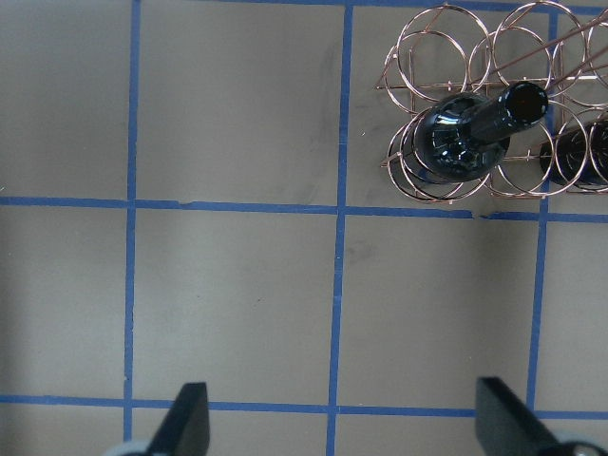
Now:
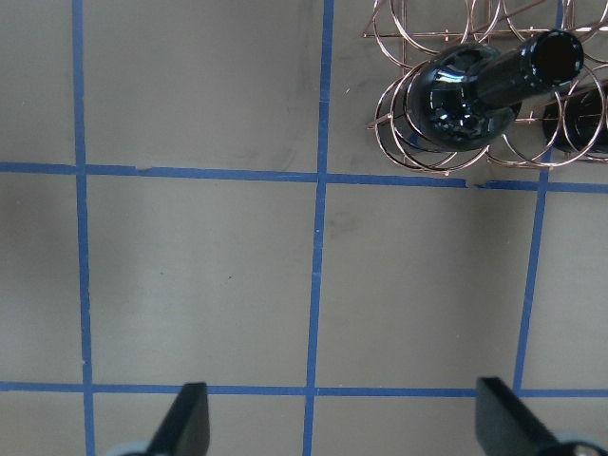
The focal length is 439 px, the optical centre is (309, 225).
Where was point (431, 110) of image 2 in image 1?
[434, 148]
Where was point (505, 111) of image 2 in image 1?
[496, 146]
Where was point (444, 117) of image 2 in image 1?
[445, 153]
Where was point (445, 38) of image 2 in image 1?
[447, 88]
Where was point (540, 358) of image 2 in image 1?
[550, 380]
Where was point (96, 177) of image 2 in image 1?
[144, 210]
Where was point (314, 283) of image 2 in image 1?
[335, 306]
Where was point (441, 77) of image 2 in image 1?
[441, 120]
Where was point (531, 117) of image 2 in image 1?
[529, 155]
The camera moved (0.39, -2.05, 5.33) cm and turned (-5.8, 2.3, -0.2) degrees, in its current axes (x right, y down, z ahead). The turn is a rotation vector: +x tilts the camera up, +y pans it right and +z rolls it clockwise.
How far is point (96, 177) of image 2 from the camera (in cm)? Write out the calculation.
In image 1: (144, 210)
Lens distortion: small
Corrected for the turn = (144, 210) rotated by (5.8, -2.3, 0.2) degrees = (122, 164)
Shift in x = 122 - 96 = 26 px
Pixels from centre = 122 - 309 = -187 px
Depth = (focal length · move right - pixels from centre · move ahead) / shift = (439 · 0.39 - (-187) · 5.33) / 26 = (171.21 - (-996.71)) / 26 = 1167.92 / 26 = 44.9 cm
